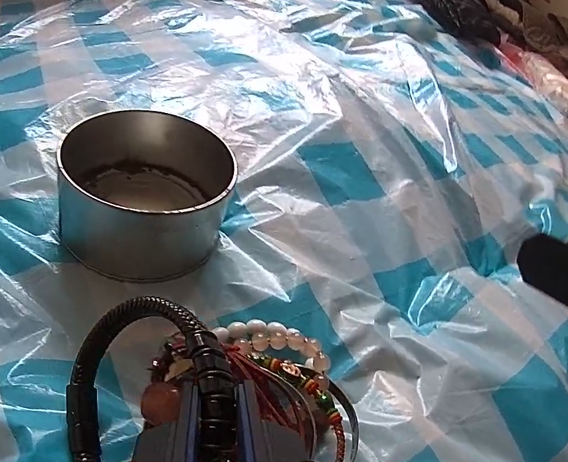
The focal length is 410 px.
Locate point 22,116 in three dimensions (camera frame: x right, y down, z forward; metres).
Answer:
(-0.192, -0.095, 0.258)

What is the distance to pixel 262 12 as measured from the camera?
2.013 feet

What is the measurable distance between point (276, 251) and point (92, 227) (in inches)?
4.29

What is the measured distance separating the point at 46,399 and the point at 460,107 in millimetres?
548

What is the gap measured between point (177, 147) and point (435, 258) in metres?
0.192

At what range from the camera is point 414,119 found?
0.408 m

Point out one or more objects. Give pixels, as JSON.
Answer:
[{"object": "black braided bracelet", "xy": [149, 318]}, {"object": "round metal tin", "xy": [147, 211]}]

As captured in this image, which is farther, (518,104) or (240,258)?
(518,104)

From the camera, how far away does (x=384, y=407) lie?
0.178 meters

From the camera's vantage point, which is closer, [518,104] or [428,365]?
[428,365]

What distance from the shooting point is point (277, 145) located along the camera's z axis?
1.025 ft

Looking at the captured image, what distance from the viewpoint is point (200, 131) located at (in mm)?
245

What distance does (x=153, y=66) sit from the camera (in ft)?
1.229

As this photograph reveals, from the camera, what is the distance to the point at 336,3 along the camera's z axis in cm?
71.5

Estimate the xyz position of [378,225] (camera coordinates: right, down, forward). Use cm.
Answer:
(6.7, -0.5, 28.7)

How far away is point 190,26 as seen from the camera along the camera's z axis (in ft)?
1.604

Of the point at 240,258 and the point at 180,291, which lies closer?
the point at 180,291

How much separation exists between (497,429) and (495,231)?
0.661 feet
